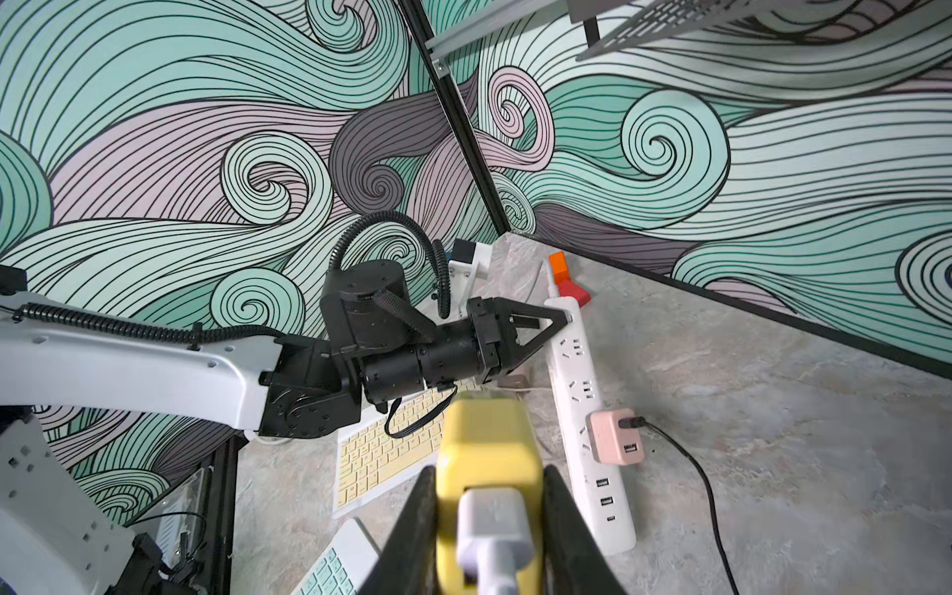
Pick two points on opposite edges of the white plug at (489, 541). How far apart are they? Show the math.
Actual size ≈ 1.5 cm
Endpoints: (457, 541), (532, 541)
Apparent size = 532 - 457 = 75 px
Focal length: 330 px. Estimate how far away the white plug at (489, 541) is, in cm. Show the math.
Depth = focal length * actual size / apparent size = 330 * 1.5 / 75 = 6.6 cm
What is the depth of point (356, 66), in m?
0.626
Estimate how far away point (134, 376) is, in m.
0.247
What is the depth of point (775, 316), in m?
0.419
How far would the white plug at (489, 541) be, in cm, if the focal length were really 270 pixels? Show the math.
Depth = focal length * actual size / apparent size = 270 * 1.5 / 75 = 5.4 cm
